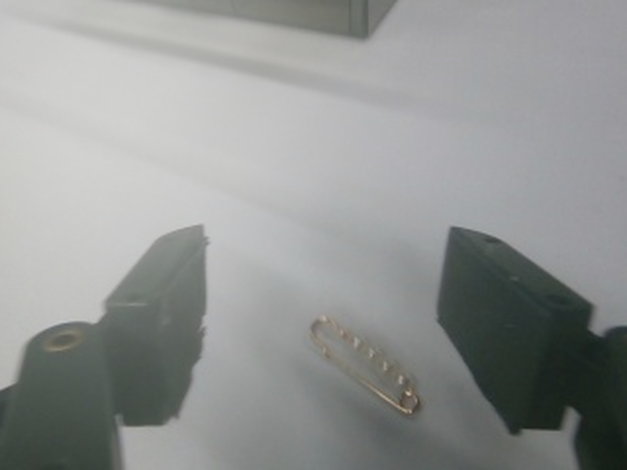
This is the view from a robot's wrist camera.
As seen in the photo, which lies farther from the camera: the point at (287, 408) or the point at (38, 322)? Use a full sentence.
Between the point at (38, 322) and the point at (287, 408), the one that lies farther from the camera is the point at (38, 322).
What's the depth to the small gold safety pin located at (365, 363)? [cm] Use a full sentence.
Looking through the camera, the small gold safety pin located at (365, 363) is about 12.9 centimetres away.
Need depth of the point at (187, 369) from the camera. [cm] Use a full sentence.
From the viewpoint of this photo, the point at (187, 369) is 8.1 centimetres away.
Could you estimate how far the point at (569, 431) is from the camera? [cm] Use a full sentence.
The z-distance from the camera to the point at (569, 431) is 10.9 centimetres.
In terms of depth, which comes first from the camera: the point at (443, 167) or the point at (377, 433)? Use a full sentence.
Looking at the point at (443, 167) and the point at (377, 433), the camera sits closer to the point at (377, 433).
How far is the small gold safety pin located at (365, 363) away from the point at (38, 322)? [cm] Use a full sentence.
The 3D distance between the small gold safety pin located at (365, 363) and the point at (38, 322) comes to 11.9 centimetres.
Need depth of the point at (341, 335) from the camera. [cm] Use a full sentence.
The point at (341, 335) appears at a camera distance of 13.5 centimetres.
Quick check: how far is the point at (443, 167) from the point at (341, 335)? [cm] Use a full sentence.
The actual distance between the point at (443, 167) and the point at (341, 335) is close to 7.8 centimetres.
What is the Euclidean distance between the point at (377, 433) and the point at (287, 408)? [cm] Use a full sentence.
The straight-line distance between the point at (377, 433) and the point at (287, 408) is 2.6 centimetres.
